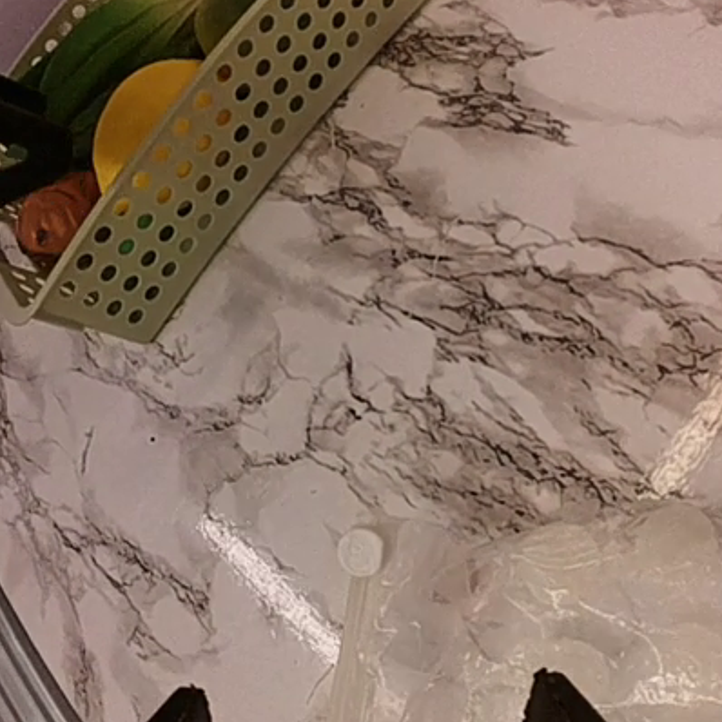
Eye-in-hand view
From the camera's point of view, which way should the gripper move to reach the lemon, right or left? left
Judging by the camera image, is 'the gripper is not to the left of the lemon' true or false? true
